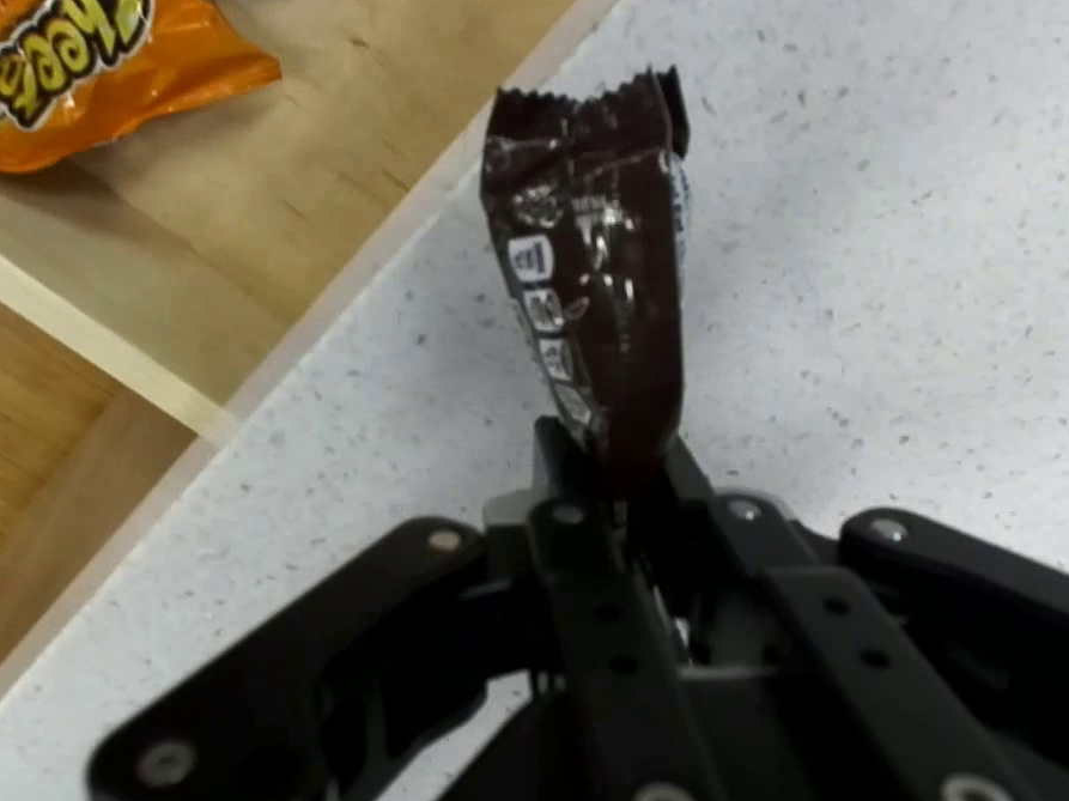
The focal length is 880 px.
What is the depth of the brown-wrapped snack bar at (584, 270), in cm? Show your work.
Physical size ~ 5.2 cm
Endpoints: (584, 101), (584, 445)
Size in the image = 445 - 101 = 344 px
Distance from the camera = focal length * physical size / size in the image = 880 * 5.2 / 344 = 13.3 cm
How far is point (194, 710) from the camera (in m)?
0.091
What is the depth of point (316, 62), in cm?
31.3
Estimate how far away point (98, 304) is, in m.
0.262
